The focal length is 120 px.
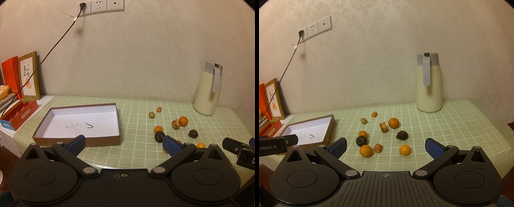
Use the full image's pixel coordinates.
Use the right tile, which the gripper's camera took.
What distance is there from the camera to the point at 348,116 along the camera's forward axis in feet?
1.98

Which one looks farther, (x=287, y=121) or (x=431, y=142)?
(x=287, y=121)

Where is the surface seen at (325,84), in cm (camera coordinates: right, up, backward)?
(-36.9, 15.5, -64.6)

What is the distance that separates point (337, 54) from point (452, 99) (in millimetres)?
698

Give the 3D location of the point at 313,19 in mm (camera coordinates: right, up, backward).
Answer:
(-433, 532, -450)

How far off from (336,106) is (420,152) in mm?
578

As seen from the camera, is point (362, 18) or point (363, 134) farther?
point (362, 18)

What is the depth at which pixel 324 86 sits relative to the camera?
652 mm

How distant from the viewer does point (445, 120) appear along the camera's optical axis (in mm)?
464

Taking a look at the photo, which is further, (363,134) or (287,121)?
(287,121)

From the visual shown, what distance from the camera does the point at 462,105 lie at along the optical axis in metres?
0.54

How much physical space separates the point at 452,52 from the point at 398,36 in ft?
0.96

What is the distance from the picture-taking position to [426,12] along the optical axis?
1.385 ft

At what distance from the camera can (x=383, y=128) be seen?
0.44 m

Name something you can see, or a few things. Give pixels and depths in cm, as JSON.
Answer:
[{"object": "green checked tablecloth", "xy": [458, 127], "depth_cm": 40.5}, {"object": "cream thermos jug", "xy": [429, 84], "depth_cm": 42.3}]

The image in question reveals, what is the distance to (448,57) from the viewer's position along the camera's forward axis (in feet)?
1.72

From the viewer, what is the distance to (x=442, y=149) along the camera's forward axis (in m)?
0.09

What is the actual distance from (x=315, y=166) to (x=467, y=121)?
0.54 m
